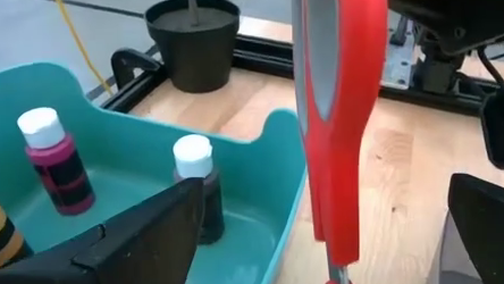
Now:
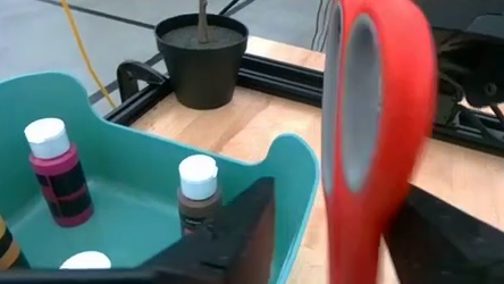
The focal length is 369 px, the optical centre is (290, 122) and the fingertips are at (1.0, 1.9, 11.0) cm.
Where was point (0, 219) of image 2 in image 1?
[0, 210]
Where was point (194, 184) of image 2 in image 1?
[189, 164]
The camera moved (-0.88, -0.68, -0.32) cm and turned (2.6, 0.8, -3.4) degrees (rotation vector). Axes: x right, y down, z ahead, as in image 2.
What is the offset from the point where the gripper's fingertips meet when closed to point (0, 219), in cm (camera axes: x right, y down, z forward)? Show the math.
Match in image 1: (0, 210)
Lens distortion: small
With the camera's turn undone = (0, 210) rotated by (-2.6, -0.8, 3.4) degrees = (-17, 211)
Shift in x = -17 − 0 = -17 px
Pixels from centre = -17 − 290 = -307 px
Depth = (focal length × move right − pixels from centre × move ahead) / shift = (369 × (-0.88) − (-307) × (-0.32)) / (-17) = (-324.72 − 98.24) / (-17) = -422.96 / (-17) = 24.9 cm
Right of the camera ≈ -19.8 cm
Down from the camera ≈ 6.6 cm
Offset = (right, down, depth) − fingertips = (-19.8, 6.6, 24.9) − (1.0, 1.9, 11.0) = (-20.8, 4.7, 13.9) cm
Between the fingers? no
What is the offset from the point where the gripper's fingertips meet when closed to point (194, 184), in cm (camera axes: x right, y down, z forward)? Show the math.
Match in image 1: (189, 164)
Lens distortion: small
With the camera's turn undone = (189, 164) rotated by (-2.6, -0.8, 3.4) degrees = (180, 175)
Shift in x = 180 − 194 = -14 px
Pixels from centre = 180 − 290 = -110 px
Depth = (focal length × move right − pixels from centre × move ahead) / shift = (369 × (-0.88) − (-110) × (-0.32)) / (-14) = (-324.72 − 35.2) / (-14) = -359.92 / (-14) = 25.7 cm
Right of the camera = (x − centre x) × depth / focal length = (194 − 290) × 25.7 / 369 = -6.7 cm
Down from the camera = (y − centre y) × depth / focal length = (184 − 122) × 25.7 / 369 = 4.3 cm
Offset = (right, down, depth) − fingertips = (-6.7, 4.3, 25.7) − (1.0, 1.9, 11.0) = (-7.7, 2.4, 14.7) cm
Between the fingers? no
